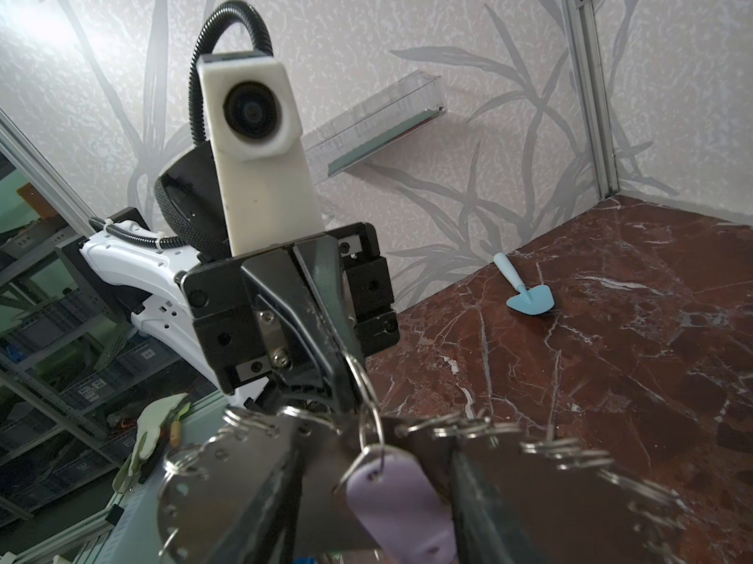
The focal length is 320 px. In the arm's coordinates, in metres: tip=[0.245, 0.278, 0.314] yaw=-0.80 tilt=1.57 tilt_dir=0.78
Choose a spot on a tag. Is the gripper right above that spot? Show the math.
Tag: pixel (394, 502)
Spot straight below the gripper: (367, 466)
Error right in the picture ~ 0.006 m
Error up in the picture ~ -0.010 m
Picture right, in the arm's axes = (cos(yaw), sin(yaw)) = (cos(-0.80), sin(-0.80)) = (0.697, -0.717)
Picture up, in the arm's axes = (-sin(yaw), cos(yaw)) = (0.717, 0.697)
Move = error right * picture right + error up * picture up = 0.006 * (0.697, -0.717) + (-0.010) * (0.717, 0.697) = (-0.003, -0.011) m
New position = tip + move = (0.245, 0.278) + (-0.003, -0.011) = (0.242, 0.267) m
Length of the move = sqrt((-0.003)**2 + (-0.011)**2) = 0.011 m
Lined up (within 0.02 m)? 0.011 < 0.02, so yes
